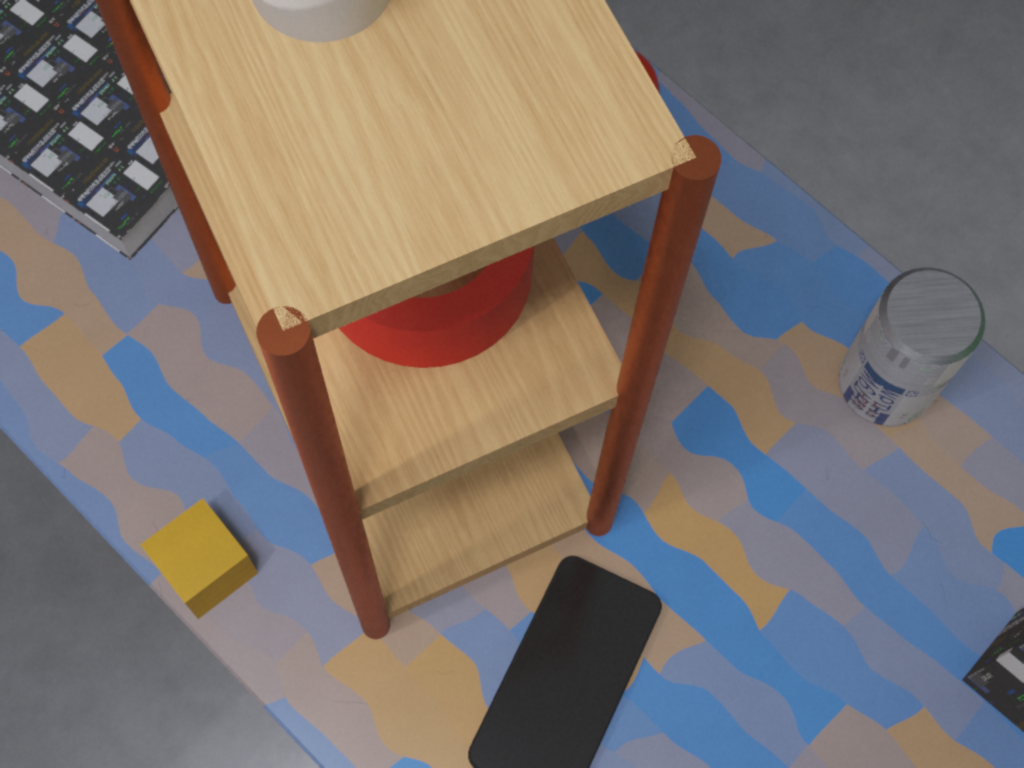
Check if the cube @ [200, 558] is closer to camera than pixel [43, 4]. (Y/N)
Y.

depth of the phone @ [567, 671]
Report lengths in cm.
Its depth is about 96.8cm.

Work out how far the can @ [911, 346] is from the camera's viewpoint. Report lengths in cm.
It's roughly 92.9cm from the lens.

Report the depth value at pixel [709, 129]. Report lengths in cm.
Roughly 112.0cm from the viewpoint.

Camera distance of pixel [347, 75]? Report lengths in cm.
Estimated at 56.0cm.

Find the depth of pixel [431, 500]. Report lengths in cm.
The depth is 99.8cm.

Guess how far pixel [376, 554] is from the lens. Report lengths in cm.
About 98.4cm.

Along the viewing direction, how far away is pixel [600, 433]? Report lengths in cm.
Maybe 103.4cm.

